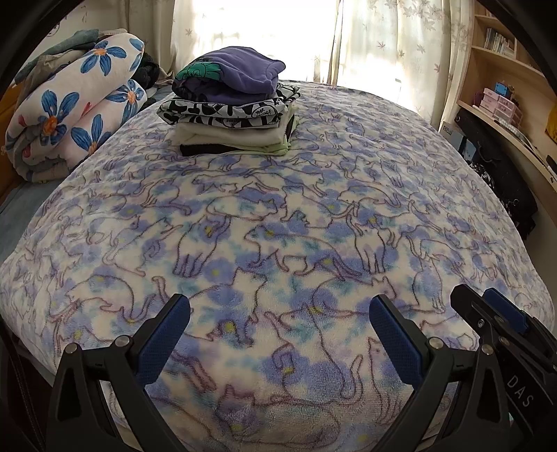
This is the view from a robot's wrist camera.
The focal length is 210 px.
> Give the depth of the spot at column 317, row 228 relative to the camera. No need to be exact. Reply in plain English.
32 cm or so.
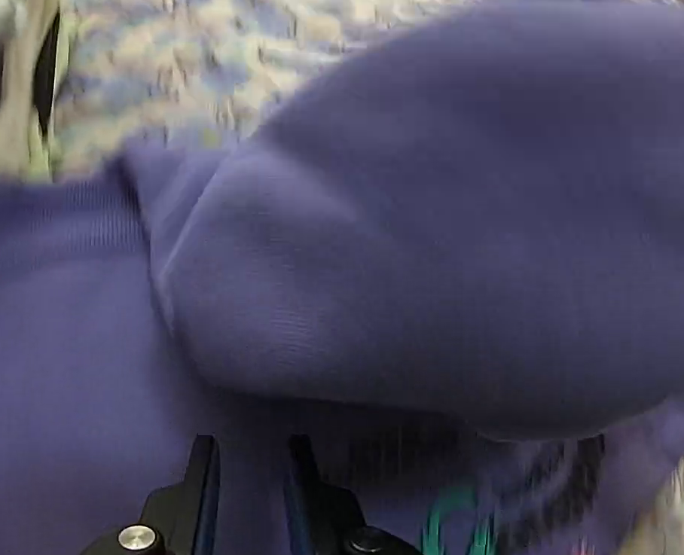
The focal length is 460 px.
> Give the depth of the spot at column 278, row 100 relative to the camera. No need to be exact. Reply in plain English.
34 cm or so.
